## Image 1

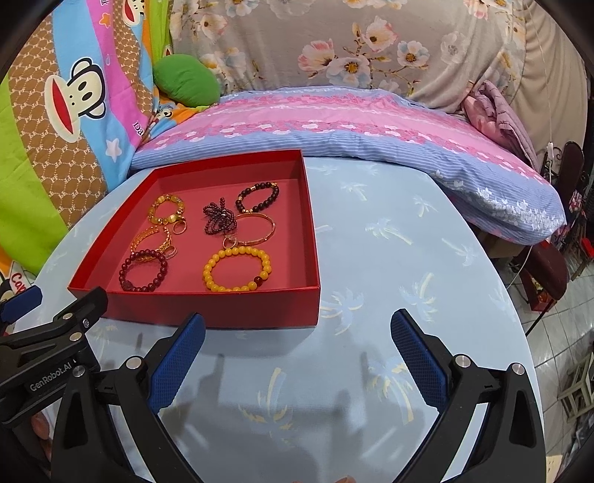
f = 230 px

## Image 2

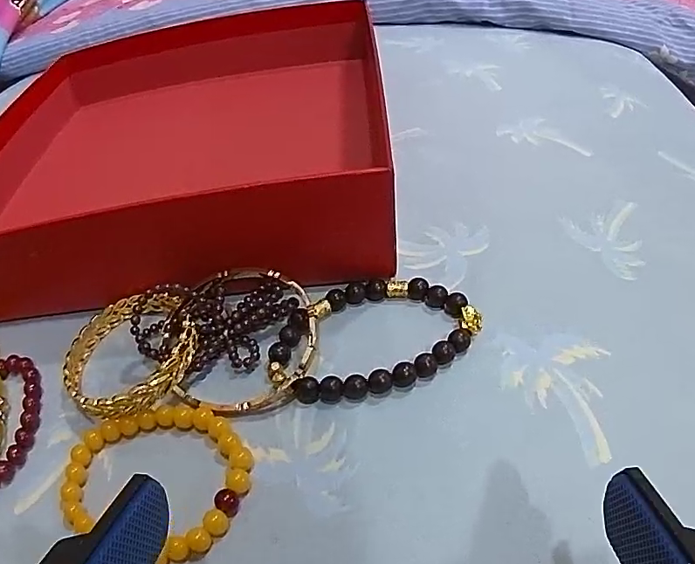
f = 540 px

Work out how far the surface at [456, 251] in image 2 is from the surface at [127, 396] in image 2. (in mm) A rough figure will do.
139

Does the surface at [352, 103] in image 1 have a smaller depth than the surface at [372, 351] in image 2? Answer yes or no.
No

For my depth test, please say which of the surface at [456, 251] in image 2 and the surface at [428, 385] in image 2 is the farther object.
surface at [456, 251] in image 2

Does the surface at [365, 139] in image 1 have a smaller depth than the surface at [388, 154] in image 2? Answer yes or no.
No

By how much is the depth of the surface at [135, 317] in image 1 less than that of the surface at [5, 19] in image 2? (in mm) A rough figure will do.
346

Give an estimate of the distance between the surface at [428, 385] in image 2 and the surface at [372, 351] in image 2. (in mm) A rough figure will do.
24

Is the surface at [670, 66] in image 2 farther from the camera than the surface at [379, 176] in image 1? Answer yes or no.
Yes

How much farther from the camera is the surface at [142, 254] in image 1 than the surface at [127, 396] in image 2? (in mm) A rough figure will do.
51

